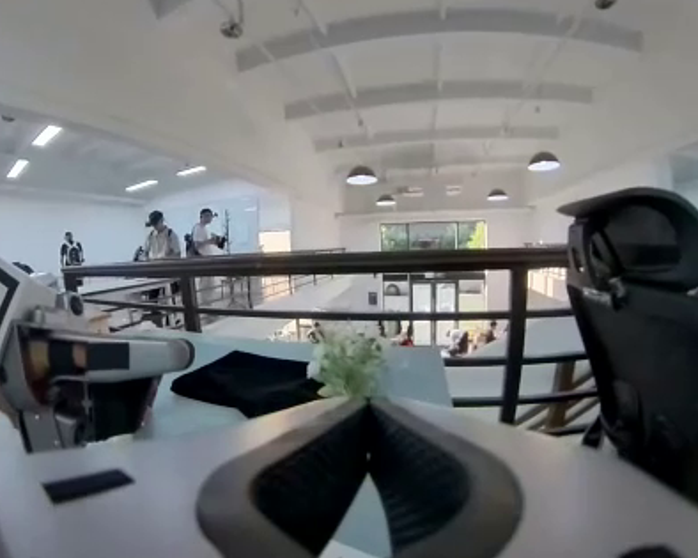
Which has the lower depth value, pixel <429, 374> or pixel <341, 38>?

pixel <429, 374>

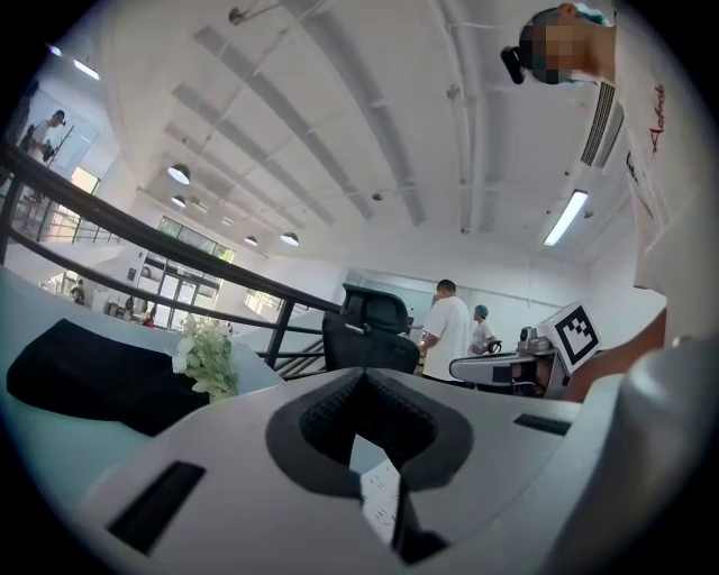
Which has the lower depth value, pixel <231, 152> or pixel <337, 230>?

pixel <231, 152>

